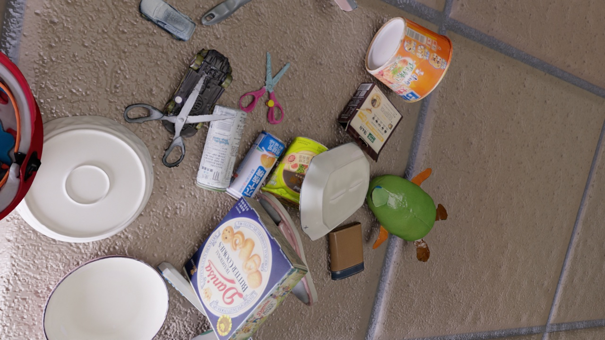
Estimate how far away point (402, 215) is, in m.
0.941
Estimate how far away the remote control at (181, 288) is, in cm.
78.2
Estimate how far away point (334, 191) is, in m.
0.819
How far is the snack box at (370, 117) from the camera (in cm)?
90.6
